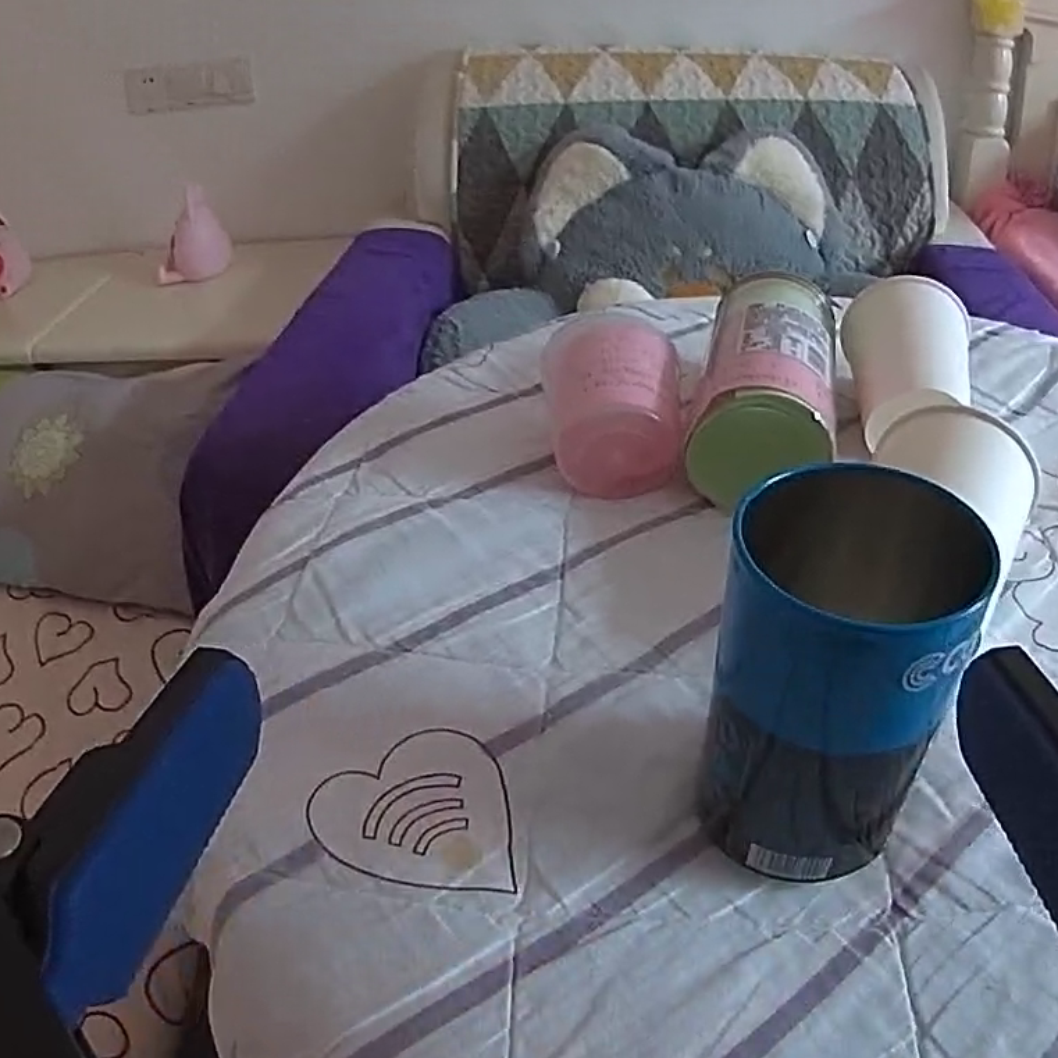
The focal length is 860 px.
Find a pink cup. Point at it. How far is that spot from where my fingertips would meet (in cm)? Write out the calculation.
Where the fingertips would meet: at (601, 633), depth ≈ 13.1 cm
Pink cup: at (609, 369), depth ≈ 38.4 cm
Forward = object depth − fingertip depth = 38.4 − 13.1 = 25.3 cm
Right of the fingertips ≈ 0.3 cm
Down from the fingertips ≈ -5.3 cm
Total distance = √(forward² + right² + down²) = √(25.3² + 0.3² + (-5.3)²) = 25.9 cm
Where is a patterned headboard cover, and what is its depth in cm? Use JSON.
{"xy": [857, 111], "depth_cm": 110.8}
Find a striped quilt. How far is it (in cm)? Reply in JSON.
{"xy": [533, 1047], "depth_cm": 17.6}
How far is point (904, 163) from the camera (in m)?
1.103
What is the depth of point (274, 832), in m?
0.231
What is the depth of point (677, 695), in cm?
28.5
